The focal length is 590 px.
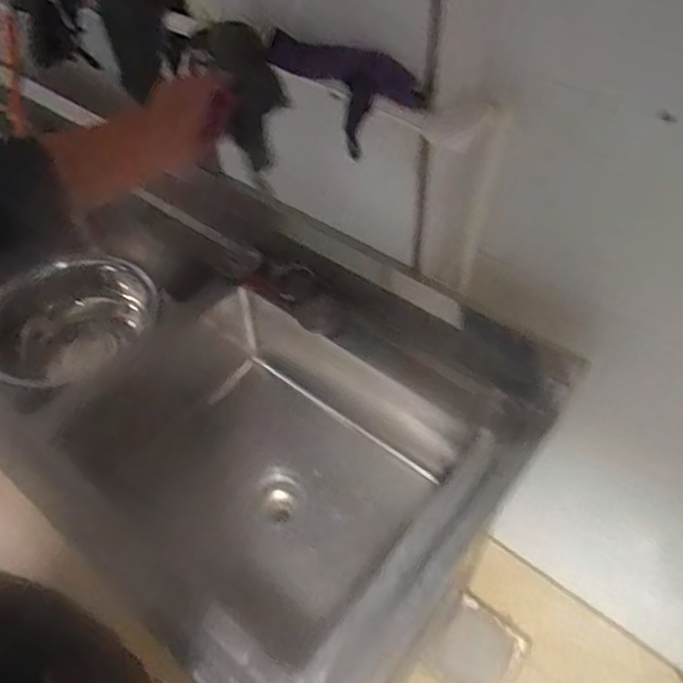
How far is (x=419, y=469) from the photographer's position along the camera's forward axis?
1.04 metres

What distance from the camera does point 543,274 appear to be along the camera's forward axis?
3.459 ft

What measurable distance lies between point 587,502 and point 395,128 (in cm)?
101.0

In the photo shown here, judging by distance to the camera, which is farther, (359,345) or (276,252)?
(276,252)

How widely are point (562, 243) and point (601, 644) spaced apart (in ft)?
3.24

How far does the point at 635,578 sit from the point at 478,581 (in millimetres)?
366

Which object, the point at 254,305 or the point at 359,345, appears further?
the point at 254,305

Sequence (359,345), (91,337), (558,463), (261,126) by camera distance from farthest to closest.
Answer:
(558,463) > (91,337) > (359,345) > (261,126)

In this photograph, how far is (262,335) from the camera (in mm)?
1140

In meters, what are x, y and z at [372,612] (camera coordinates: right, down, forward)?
(0.037, 0.321, 0.702)

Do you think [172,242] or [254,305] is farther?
[172,242]

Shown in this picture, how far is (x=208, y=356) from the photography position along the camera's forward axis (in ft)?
4.03

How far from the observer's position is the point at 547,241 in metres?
0.99

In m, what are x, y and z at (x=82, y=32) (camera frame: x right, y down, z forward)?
(-0.437, -0.522, 1.001)

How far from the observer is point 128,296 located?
4.117 feet

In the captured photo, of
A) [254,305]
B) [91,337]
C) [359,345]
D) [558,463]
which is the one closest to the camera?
[359,345]

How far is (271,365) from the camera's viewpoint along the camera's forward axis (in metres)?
1.19

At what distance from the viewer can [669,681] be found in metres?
1.32

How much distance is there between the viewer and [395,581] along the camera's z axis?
0.72 metres

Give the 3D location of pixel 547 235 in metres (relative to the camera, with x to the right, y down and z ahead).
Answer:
(0.342, -0.176, 0.984)

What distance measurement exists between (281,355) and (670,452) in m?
0.77

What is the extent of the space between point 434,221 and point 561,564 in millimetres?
1043

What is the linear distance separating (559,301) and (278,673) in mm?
773
